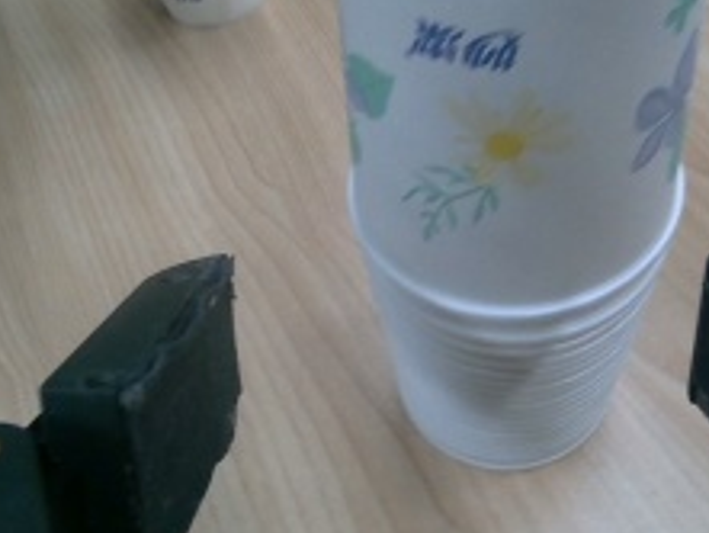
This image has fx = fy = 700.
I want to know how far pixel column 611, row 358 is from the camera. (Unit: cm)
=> The depth is 16.9 cm.
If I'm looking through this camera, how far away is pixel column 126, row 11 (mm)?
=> 382 mm or so.
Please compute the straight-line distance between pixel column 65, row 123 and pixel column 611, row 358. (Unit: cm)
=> Around 27.9 cm.
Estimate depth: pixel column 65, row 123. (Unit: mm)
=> 341 mm, roughly.
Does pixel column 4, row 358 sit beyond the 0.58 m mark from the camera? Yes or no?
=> no
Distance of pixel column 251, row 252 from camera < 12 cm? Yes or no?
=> no
